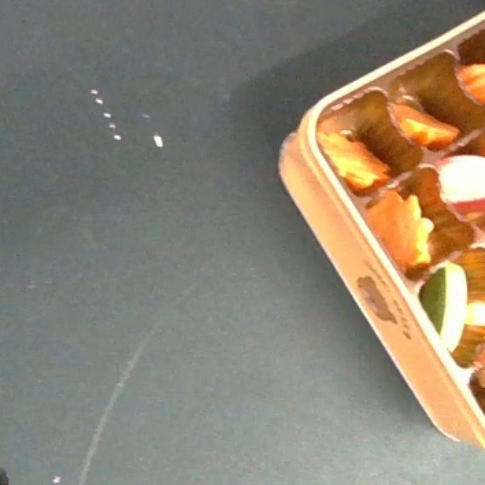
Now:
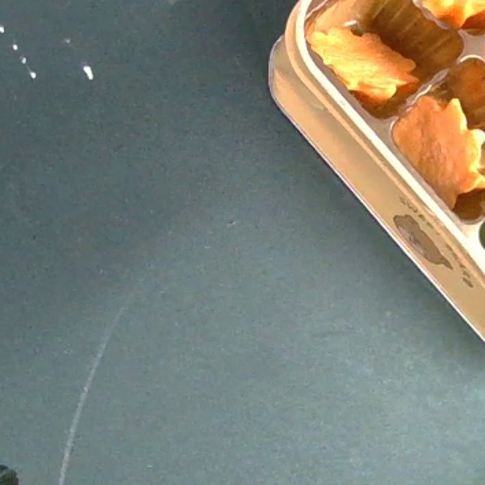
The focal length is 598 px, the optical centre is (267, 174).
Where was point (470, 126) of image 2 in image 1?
[422, 216]
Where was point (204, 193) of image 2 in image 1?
[227, 244]
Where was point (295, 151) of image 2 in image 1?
[298, 223]
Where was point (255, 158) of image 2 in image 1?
[268, 224]
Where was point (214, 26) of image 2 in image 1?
[252, 124]
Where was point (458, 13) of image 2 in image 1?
[423, 136]
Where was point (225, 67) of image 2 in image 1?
[255, 154]
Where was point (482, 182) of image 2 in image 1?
[426, 259]
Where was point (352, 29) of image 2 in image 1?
[347, 136]
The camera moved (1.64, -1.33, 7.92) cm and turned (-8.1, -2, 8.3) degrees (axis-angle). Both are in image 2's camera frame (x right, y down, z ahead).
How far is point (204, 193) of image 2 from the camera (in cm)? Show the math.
In image 1: (227, 244)
Lens distortion: small
With the camera's turn undone = (227, 244) rotated by (8.1, 2, -8.3) degrees = (252, 163)
Parallax in x = 252 - 204 = 48 px
Pixels from centre = 252 - 267 = -15 px
Depth = (focal length * move right - pixels from centre * move ahead) / parallax = (598 * 1.64 - (-15) * 7.92) / 48 = (980.72 - (-118.8)) / 48 = 1099.52 / 48 = 22.9 cm
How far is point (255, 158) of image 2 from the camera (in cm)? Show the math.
In image 1: (268, 224)
Lens distortion: small
With the camera's turn undone = (268, 224) rotated by (8.1, 2, -8.3) degrees = (290, 137)
Parallax in x = 290 - 255 = 35 px
Pixels from centre = 290 - 267 = 23 px
Depth = (focal length * move right - pixels from centre * move ahead) / parallax = (598 * 1.64 - 23 * 7.92) / 35 = (980.72 - 182.16) / 35 = 798.56 / 35 = 22.8 cm
